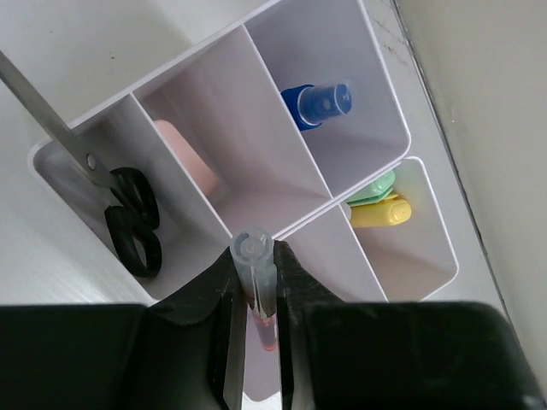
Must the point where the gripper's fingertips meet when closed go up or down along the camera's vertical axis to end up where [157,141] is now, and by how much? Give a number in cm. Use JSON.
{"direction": "up", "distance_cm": 4.7}

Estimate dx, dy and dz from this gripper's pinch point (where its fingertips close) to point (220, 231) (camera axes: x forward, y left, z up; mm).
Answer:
(24, 23, 5)

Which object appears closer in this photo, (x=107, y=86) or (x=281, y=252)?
(x=281, y=252)

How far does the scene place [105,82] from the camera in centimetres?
21.1

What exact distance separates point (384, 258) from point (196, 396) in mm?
212

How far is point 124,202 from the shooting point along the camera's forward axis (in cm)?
17.5

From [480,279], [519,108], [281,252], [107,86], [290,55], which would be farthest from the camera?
[480,279]

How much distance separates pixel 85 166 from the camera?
5.51 inches

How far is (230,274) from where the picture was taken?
10.1cm

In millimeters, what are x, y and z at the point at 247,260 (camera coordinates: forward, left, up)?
(106, 9, -16)

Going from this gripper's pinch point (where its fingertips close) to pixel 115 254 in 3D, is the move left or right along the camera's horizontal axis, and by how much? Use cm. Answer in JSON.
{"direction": "left", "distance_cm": 7.5}

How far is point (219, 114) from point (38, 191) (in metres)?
0.116

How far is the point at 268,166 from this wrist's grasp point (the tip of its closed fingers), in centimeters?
6.4

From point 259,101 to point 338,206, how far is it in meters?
0.068

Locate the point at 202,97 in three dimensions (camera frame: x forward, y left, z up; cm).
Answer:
(19.8, 4.3, 6.7)

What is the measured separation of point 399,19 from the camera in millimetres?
380

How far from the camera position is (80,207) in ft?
0.499

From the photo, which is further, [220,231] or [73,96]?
[73,96]

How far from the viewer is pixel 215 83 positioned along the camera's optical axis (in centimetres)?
17.9

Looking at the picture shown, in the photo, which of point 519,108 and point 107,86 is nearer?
point 107,86

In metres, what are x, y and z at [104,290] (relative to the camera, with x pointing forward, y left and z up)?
(0.219, 0.113, -0.053)

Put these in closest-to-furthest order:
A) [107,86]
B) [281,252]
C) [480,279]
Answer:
[281,252] → [107,86] → [480,279]

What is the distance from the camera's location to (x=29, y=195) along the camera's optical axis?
19.2 cm

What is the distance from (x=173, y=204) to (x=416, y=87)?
1.106 feet

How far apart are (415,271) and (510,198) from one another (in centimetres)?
34.5

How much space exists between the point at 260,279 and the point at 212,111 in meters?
0.128

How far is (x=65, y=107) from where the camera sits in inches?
7.86
